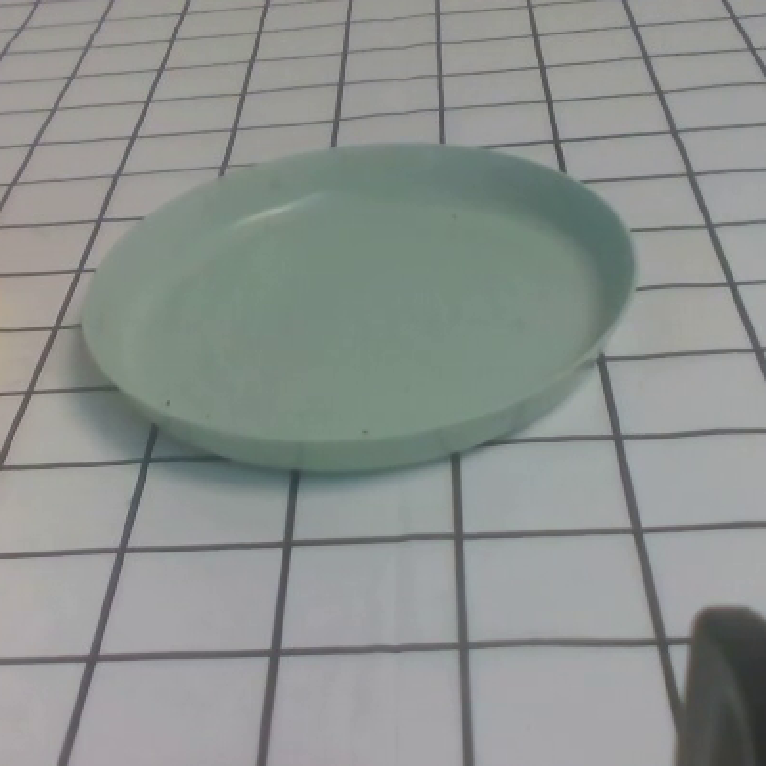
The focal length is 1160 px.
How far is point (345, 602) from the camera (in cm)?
31.7
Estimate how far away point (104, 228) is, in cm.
50.8
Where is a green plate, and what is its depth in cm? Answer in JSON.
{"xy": [359, 299], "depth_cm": 42.8}
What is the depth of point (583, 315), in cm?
40.2
